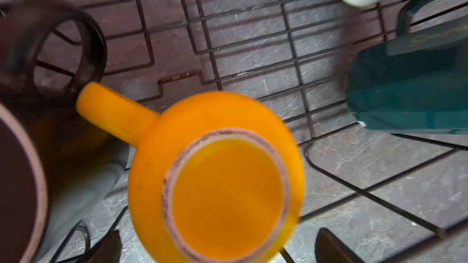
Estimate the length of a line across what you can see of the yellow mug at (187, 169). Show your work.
True span: about 7.0 cm
Edge pixels: (128, 198), (283, 123)
Span in the image = sqrt((283 - 128)^2 + (198 - 123)^2) = 172 px
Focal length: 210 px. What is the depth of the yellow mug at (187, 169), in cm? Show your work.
Distance from the camera = focal length * true span / span in the image = 210 * 7.0 / 172 = 8.5 cm
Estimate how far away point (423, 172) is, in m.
0.26
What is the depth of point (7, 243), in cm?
7.1
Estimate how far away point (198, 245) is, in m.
0.08
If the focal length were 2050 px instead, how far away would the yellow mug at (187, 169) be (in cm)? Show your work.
Distance from the camera = focal length * true span / span in the image = 2050 * 7.0 / 172 = 83.4 cm
